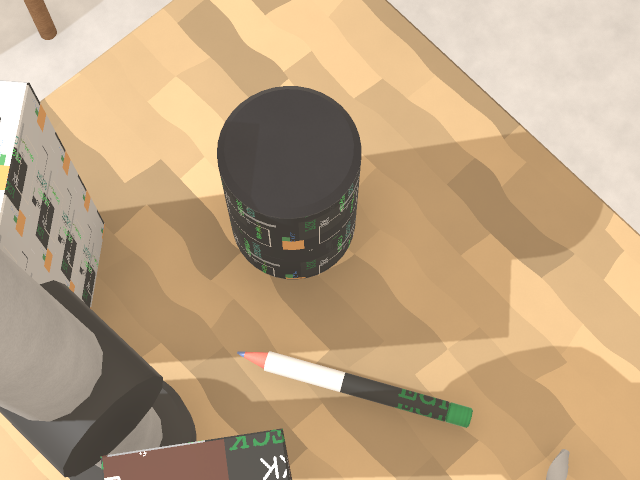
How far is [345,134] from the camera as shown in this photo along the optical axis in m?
0.55

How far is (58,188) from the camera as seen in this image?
542 mm

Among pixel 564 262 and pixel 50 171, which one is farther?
pixel 564 262

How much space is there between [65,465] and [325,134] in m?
0.22

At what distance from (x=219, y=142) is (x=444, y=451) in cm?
21.5

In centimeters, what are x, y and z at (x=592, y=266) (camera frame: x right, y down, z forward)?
(16.2, 1.6, 64.3)

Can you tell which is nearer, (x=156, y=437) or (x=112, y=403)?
(x=112, y=403)

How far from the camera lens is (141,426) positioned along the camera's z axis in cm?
51.5

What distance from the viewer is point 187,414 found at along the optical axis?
582 millimetres

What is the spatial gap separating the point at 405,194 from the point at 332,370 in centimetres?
12.1

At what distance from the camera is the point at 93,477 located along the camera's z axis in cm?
56.7

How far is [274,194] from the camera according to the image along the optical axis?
540mm

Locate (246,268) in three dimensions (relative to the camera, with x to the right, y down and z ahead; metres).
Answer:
(-0.044, 0.017, 0.643)

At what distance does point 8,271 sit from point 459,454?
357mm

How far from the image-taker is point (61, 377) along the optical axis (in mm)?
374

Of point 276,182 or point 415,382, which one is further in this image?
point 415,382

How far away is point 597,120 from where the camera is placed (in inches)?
67.59
